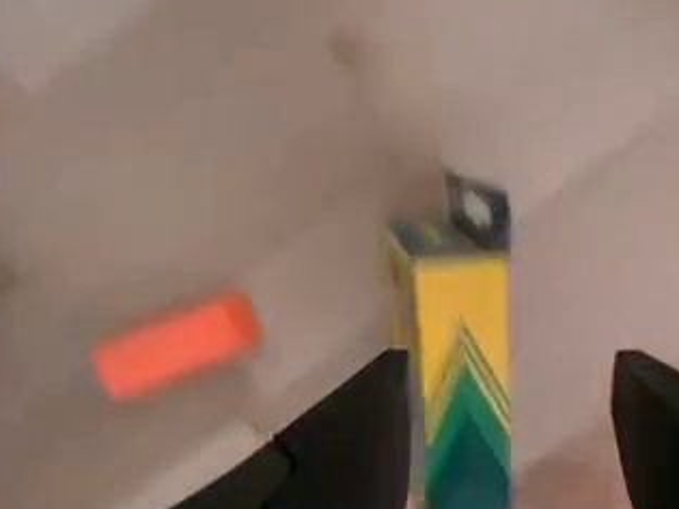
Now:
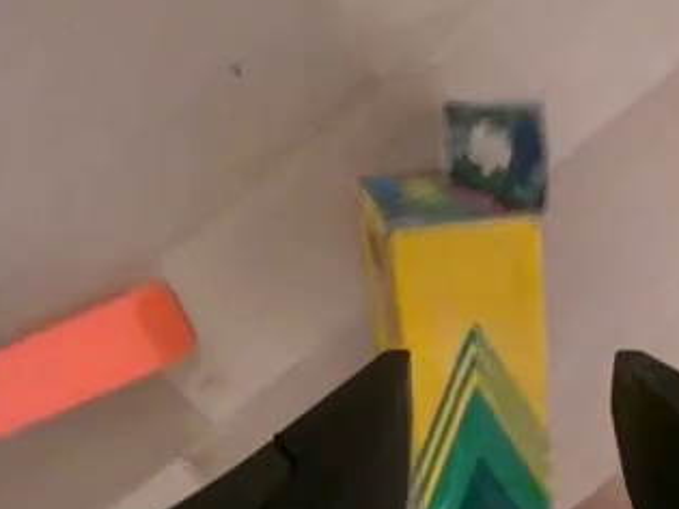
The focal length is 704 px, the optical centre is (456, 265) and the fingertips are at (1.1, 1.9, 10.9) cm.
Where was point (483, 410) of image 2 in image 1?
[471, 381]
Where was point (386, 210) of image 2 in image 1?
[408, 249]
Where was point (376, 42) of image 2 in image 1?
[401, 129]
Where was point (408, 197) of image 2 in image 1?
[421, 236]
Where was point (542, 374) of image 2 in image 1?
[506, 364]
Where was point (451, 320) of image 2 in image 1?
[449, 321]
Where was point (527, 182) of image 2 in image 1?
[500, 232]
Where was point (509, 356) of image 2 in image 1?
[486, 350]
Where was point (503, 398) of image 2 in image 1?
[483, 375]
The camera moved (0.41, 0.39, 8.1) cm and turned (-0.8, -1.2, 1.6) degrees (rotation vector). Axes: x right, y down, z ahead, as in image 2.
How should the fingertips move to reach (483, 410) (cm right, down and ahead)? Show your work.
Same point in image 1: (471, 381)
Lens distortion: small
Without the rotation = (471, 381) rotated by (0.8, 1.2, -1.6) degrees = (489, 370)
Disparity in y = 370 - 410 = -40 px
Pixels from centre = 370 - 265 = 105 px
Depth = (focal length × move down - pixels from centre × move ahead) / disparity = (704 × 0.39 - 105 × 8.1) / (-40) = (274.56 - 850.5) / (-40) = -575.94 / (-40) = 14.4 cm
Right of the camera = (x - centre x) × depth / focal length = (483 - 456) × 14.4 / 704 = 0.6 cm
Down from the camera = (y - centre y) × depth / focal length = (410 - 265) × 14.4 / 704 = 3.0 cm
Offset = (right, down, depth) - fingertips = (0.6, 3.0, 14.4) - (1.1, 1.9, 10.9) = (-0.5, 1.1, 3.5) cm
Would the fingertips close on that exact spot? no
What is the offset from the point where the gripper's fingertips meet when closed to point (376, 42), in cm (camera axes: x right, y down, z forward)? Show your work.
Same point in image 1: (401, 129)
Lens distortion: small
Without the rotation = (401, 129) rotated by (0.8, 1.2, -1.6) degrees = (412, 120)
Disparity in y = 120 - 42 = 78 px
Pixels from centre = 120 - 265 = -145 px
Depth = (focal length × move down - pixels from centre × move ahead) / disparity = (704 × 0.39 - (-145) × 8.1) / 78 = (274.56 - (-1174.5)) / 78 = 1449.06 / 78 = 18.6 cm
Right of the camera = (x - centre x) × depth / focal length = (376 - 456) × 18.6 / 704 = -2.1 cm
Down from the camera = (y - centre y) × depth / focal length = (42 - 265) × 18.6 / 704 = -5.9 cm
Offset = (right, down, depth) - fingertips = (-2.1, -5.9, 18.6) - (1.1, 1.9, 10.9) = (-3.2, -7.8, 7.7) cm
Would the fingertips close on that exact spot? no
